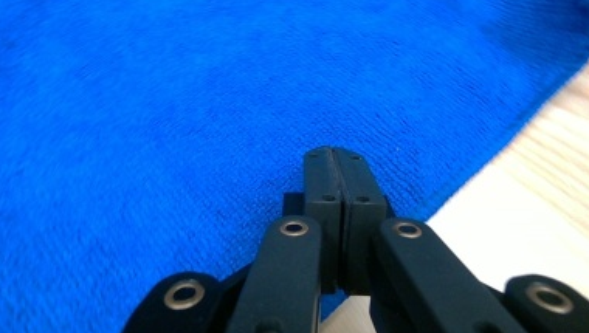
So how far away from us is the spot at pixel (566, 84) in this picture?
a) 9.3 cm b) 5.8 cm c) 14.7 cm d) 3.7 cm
c)

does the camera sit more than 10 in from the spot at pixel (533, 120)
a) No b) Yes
a)

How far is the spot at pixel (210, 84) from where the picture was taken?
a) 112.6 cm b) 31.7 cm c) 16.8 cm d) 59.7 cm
c)

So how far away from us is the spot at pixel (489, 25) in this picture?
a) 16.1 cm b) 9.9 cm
a)

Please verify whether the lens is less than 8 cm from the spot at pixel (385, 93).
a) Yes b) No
b)

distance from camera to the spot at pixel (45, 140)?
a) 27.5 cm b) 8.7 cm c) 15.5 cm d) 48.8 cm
c)

